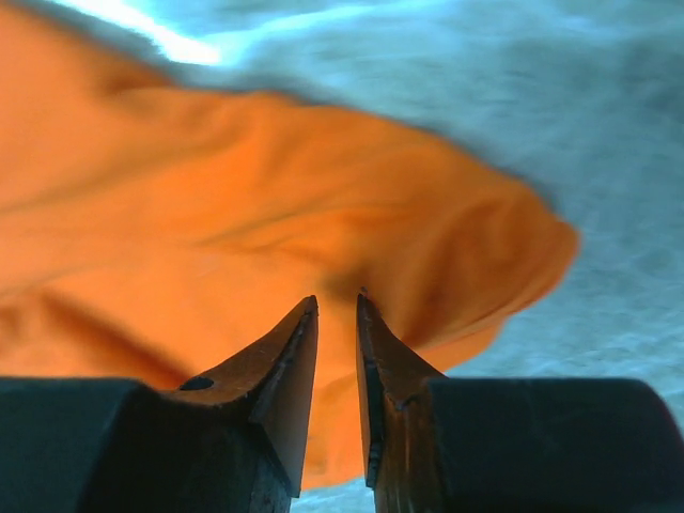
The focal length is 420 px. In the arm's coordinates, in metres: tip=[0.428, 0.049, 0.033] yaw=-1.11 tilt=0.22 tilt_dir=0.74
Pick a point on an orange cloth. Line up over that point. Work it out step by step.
Orange cloth: at (172, 216)
Going straight down, the gripper lands at: (339, 277)
Offset right in the picture ≈ -0.059 m
Offset up in the picture ≈ 0.025 m
Picture right, in the arm's axes = (cos(yaw), sin(yaw)) = (cos(-1.11), sin(-1.11)) = (0.445, -0.896)
Picture up, in the arm's axes = (-sin(yaw), cos(yaw)) = (0.896, 0.445)
Move = offset right × picture right + offset up × picture up = -0.059 × (0.445, -0.896) + 0.025 × (0.896, 0.445) = (-0.004, 0.064) m
Target = tip + move = (0.428, 0.049) + (-0.004, 0.064) = (0.424, 0.113) m
Distance to move = √((-0.004)² + 0.064²) = 0.064 m
Lined up already (within 0.02 m)? 0.064 ≥ 0.02, so no
